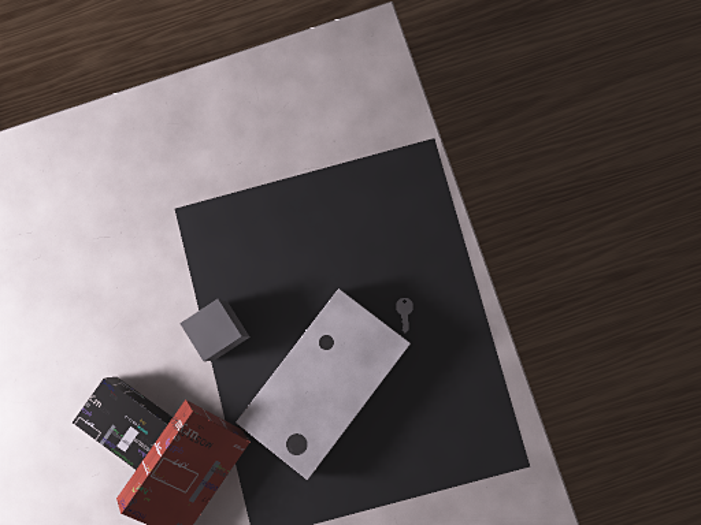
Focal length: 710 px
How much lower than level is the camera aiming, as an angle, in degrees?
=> 83
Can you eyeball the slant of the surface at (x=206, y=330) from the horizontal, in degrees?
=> 0
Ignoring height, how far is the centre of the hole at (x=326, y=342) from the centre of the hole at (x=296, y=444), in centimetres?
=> 10.8
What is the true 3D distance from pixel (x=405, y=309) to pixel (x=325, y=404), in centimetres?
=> 13.3
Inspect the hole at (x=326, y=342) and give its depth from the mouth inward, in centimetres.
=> 1.8
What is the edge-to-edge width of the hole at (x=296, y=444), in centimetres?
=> 2.2
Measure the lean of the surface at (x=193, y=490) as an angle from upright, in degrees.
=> 56
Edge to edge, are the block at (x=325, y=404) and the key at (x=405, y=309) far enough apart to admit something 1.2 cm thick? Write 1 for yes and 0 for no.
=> 0
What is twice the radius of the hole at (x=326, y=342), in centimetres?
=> 1.6
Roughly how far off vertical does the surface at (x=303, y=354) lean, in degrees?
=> 90
